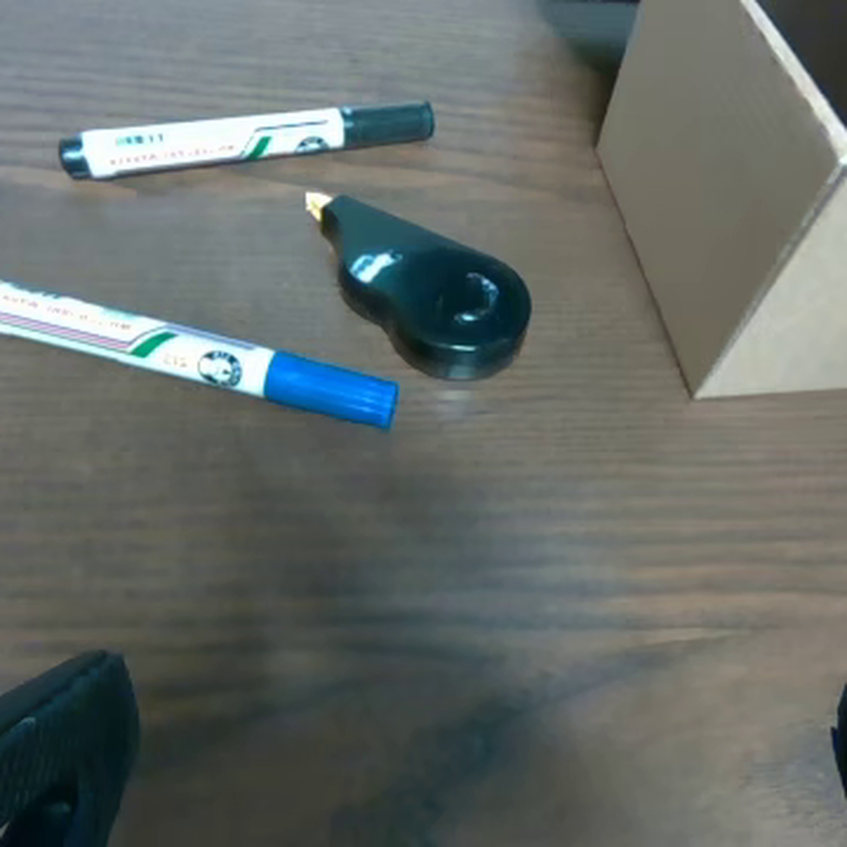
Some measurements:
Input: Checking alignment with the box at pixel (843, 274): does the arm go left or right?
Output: right
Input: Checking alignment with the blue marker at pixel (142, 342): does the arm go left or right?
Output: left
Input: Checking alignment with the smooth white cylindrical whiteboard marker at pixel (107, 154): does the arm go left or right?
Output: left
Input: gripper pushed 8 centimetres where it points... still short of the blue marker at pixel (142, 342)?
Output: yes
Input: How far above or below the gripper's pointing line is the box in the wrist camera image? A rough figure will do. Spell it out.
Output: up: two centimetres
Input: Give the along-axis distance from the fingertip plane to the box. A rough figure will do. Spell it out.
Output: fourteen centimetres
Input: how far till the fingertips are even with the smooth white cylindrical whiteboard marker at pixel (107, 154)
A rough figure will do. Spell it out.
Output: twenty-one centimetres
